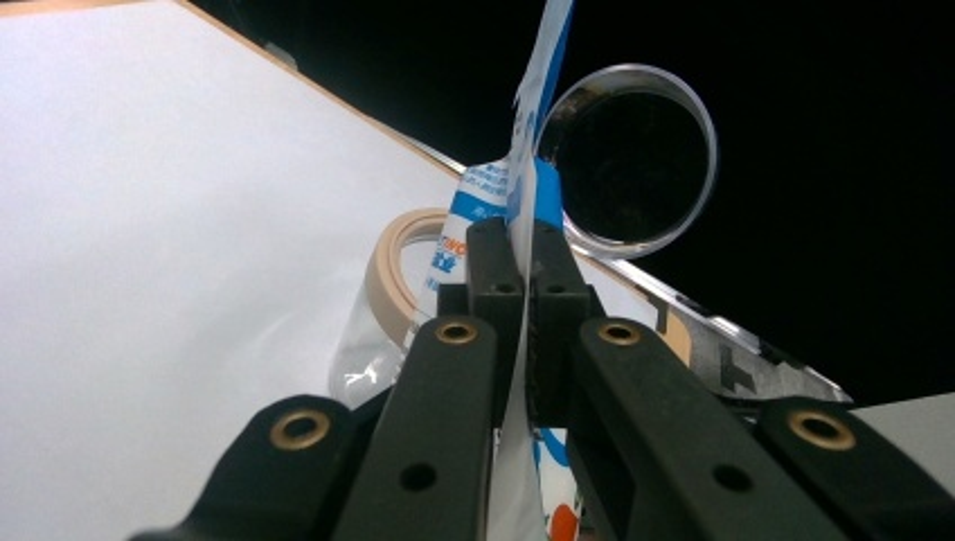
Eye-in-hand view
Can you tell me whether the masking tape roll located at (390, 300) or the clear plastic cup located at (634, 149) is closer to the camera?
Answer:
The masking tape roll
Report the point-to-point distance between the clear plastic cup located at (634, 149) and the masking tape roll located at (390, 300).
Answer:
12.3 cm
